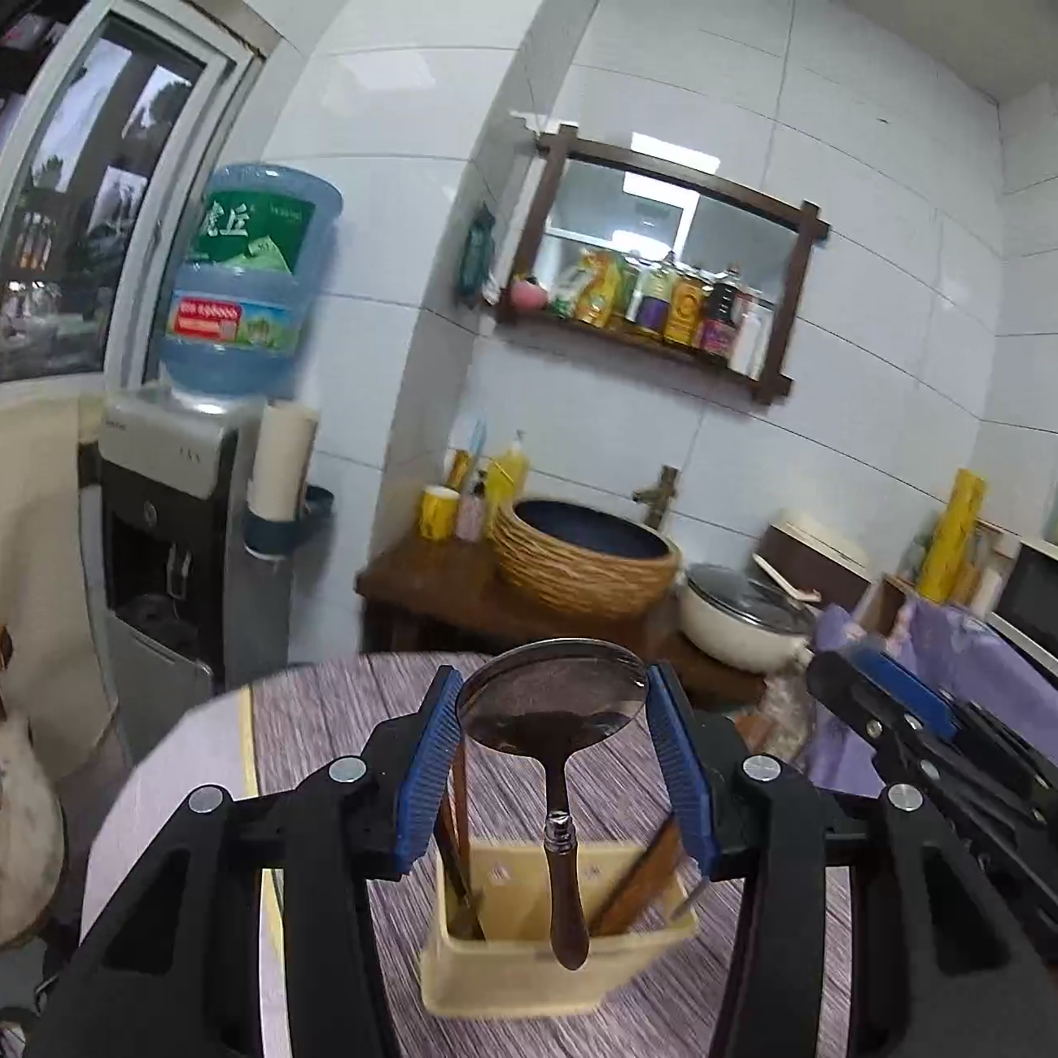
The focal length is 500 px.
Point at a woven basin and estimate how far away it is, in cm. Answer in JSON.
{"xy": [582, 560], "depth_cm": 84.5}
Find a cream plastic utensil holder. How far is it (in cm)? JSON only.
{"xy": [509, 975], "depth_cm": 19.8}
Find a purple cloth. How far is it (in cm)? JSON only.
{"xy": [952, 652], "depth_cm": 86.9}
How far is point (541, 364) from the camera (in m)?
1.165
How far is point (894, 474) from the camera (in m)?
1.166
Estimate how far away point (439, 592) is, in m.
0.881
